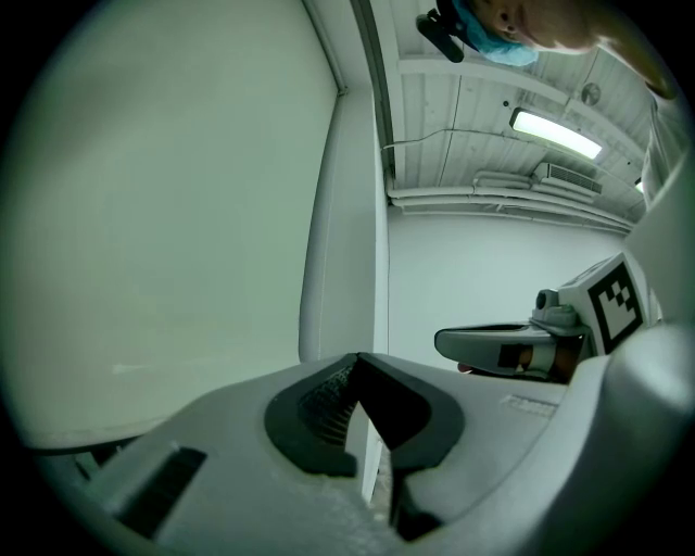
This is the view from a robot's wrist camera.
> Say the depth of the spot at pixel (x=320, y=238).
Somewhere near 19.9 inches.
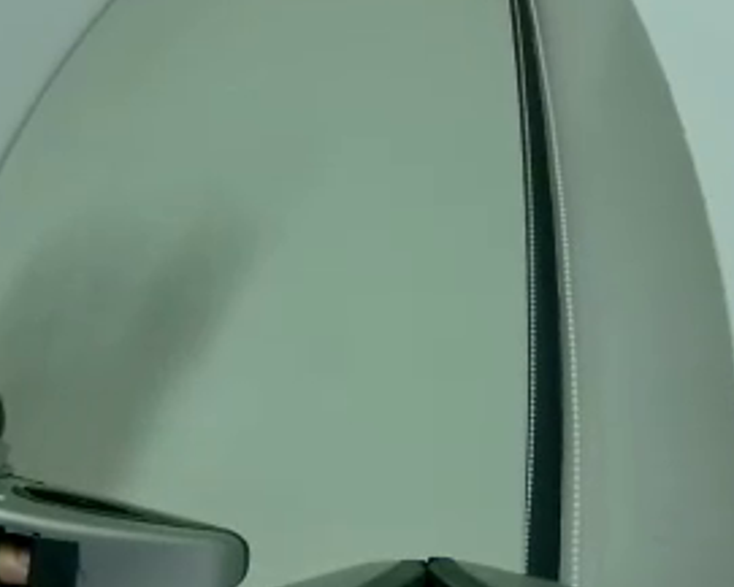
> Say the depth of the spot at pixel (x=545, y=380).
Somewhere near 13.6 inches.
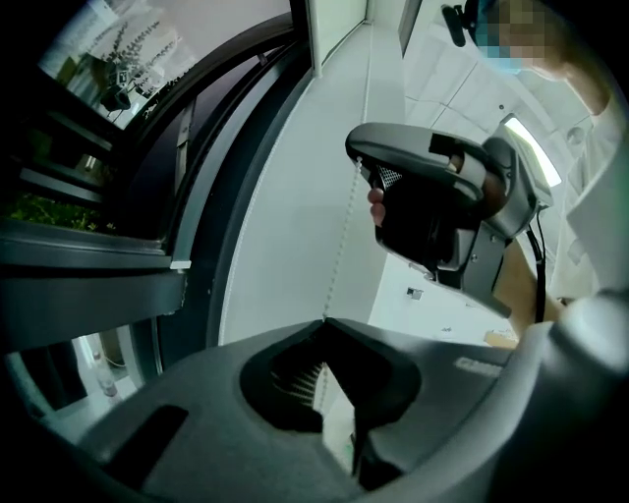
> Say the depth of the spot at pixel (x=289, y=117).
Somewhere near 9.2 inches.
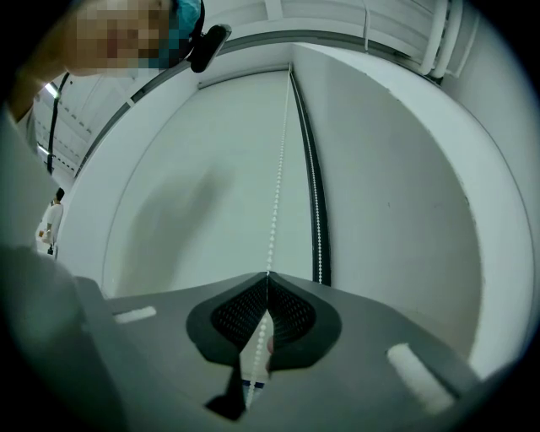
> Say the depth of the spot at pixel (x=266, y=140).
Somewhere near 13.0 inches.
